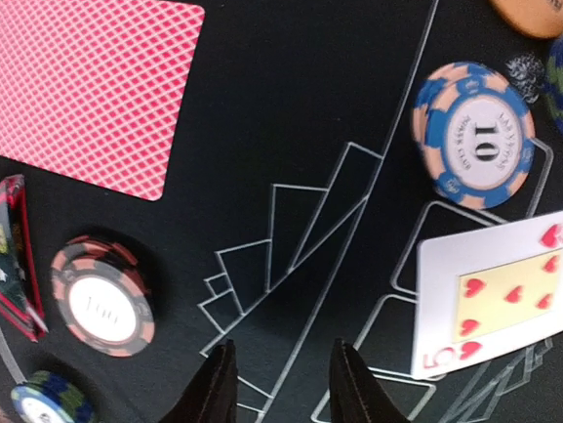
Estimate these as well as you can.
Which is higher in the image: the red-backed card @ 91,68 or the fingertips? The red-backed card @ 91,68.
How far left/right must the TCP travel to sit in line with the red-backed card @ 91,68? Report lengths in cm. Left: 6.4 cm.
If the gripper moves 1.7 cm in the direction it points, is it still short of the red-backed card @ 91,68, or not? Yes.
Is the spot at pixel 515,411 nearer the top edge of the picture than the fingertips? No.
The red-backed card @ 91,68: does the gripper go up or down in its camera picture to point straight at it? Up.
